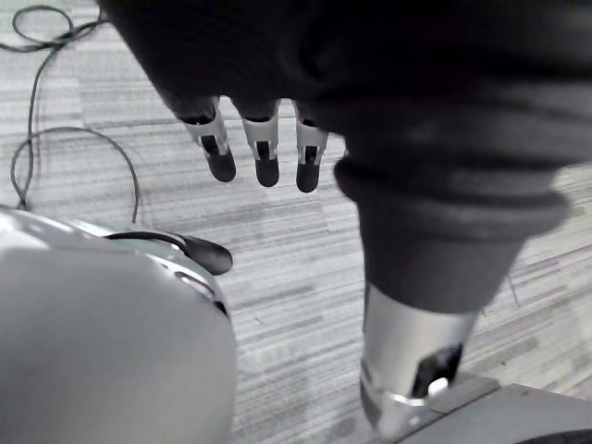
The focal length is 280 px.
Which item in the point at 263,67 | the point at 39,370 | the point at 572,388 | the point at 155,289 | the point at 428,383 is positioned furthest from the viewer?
the point at 572,388

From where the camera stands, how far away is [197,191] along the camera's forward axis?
0.565 metres

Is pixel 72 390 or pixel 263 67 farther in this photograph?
pixel 72 390

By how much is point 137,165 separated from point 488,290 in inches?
24.05

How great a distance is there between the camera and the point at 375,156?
2.25 inches

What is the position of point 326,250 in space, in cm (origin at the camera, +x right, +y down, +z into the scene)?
(5.0, 4.3, 61.3)

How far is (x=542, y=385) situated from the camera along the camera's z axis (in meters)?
0.664

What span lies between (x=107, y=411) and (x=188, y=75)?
0.163 meters

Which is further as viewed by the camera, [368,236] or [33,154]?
[33,154]

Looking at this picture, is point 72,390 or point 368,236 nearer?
point 368,236

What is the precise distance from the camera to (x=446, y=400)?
0.592 metres

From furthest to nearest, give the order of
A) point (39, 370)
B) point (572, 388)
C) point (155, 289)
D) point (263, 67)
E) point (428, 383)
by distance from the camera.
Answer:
1. point (572, 388)
2. point (155, 289)
3. point (39, 370)
4. point (428, 383)
5. point (263, 67)

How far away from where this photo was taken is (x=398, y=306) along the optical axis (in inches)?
2.89

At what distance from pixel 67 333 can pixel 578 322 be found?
1072 mm

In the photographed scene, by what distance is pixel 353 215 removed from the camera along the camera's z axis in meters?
0.651

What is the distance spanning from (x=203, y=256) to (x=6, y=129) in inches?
16.46

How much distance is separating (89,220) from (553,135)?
2.015 feet

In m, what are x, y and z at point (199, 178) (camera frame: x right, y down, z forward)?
(-0.213, -0.108, 0.571)

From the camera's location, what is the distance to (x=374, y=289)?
78mm

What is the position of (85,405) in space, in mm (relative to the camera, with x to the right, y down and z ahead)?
(-106, 85, 135)

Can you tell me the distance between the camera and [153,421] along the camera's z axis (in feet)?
0.515

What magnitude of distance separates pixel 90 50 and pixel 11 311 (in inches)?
25.73

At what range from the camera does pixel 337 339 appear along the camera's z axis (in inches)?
22.51
